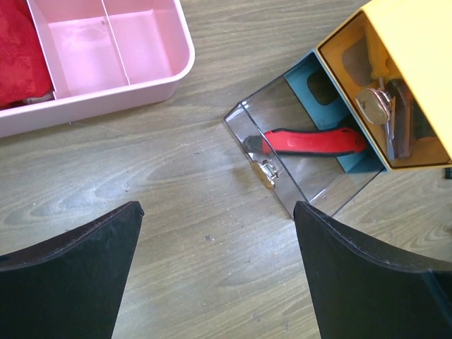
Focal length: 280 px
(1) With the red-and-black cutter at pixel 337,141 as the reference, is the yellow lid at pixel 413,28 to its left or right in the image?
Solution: Right
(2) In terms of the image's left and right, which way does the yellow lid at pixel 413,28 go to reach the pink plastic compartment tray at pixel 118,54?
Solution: Left
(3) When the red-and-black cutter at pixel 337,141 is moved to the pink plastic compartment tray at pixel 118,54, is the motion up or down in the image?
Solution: Up
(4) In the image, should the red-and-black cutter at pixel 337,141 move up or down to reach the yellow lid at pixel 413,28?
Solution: Up
